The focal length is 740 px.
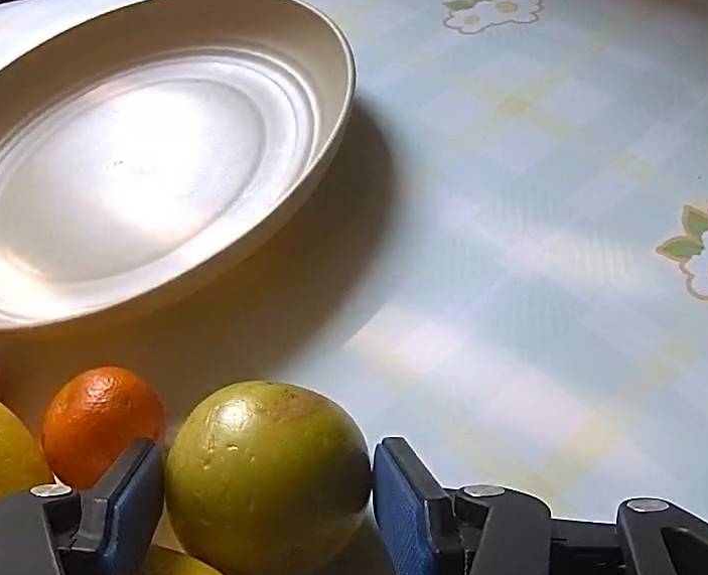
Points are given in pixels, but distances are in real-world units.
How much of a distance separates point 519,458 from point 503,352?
0.033 m

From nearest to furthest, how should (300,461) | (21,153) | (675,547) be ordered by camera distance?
(675,547), (300,461), (21,153)

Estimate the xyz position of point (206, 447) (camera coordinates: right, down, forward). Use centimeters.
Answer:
(-2.6, 2.9, 13.1)

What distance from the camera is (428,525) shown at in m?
0.102

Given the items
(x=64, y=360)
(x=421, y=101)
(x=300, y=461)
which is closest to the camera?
(x=300, y=461)

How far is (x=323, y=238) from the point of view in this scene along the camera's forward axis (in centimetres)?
25.0

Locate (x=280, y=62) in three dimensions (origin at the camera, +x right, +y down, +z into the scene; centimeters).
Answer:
(-2.9, -9.3, 30.1)

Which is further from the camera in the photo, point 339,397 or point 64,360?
point 64,360

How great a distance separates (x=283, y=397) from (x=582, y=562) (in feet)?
0.217

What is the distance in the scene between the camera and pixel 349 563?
176 mm

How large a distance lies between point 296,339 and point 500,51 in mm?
156

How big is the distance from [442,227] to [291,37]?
0.115 metres

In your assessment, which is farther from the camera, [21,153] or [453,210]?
[21,153]

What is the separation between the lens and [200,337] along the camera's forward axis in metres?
0.233

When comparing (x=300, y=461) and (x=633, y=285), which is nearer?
(x=300, y=461)

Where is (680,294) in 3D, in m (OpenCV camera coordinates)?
(0.096, 0.002, 0.206)

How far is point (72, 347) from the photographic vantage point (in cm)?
23.9

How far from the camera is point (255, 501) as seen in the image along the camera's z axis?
126 mm

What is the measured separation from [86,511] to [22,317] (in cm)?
16.5

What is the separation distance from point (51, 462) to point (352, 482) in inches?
3.67

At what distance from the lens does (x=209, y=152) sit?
284mm

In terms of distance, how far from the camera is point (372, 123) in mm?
285

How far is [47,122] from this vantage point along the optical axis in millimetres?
322
